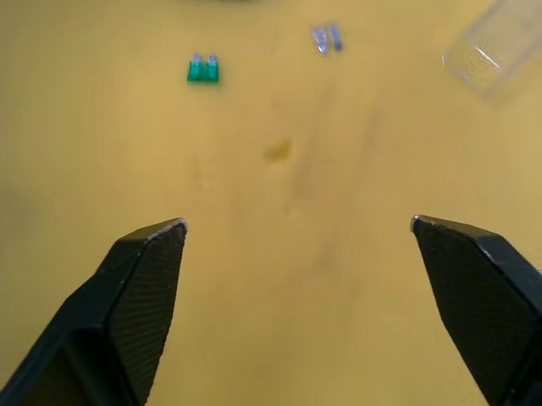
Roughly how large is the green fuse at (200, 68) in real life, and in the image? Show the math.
Physical size ≈ 1.8 cm
Opposite edges: (189, 68), (218, 68)
Size in pixels = 218 - 189 = 29 px
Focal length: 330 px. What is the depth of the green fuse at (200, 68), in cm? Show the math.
Distance from the camera = focal length * physical size / size in pixels = 330 * 1.8 / 29 = 20.5 cm
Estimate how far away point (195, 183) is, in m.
0.19
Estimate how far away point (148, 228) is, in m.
0.09
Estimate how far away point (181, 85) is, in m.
0.20
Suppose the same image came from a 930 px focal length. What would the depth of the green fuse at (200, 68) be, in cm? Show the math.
Distance from the camera = focal length * physical size / size in pixels = 930 * 1.8 / 29 = 57.7 cm
